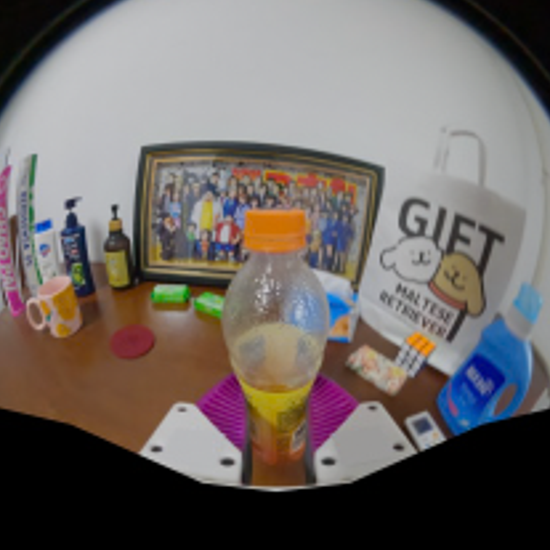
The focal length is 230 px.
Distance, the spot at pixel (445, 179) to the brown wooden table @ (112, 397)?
63.4 cm
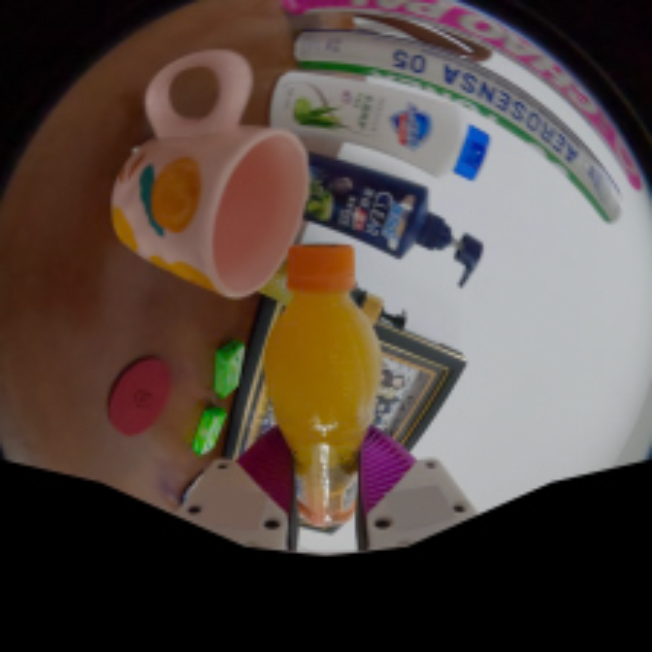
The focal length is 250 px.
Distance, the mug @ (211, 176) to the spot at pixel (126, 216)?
6.9 cm
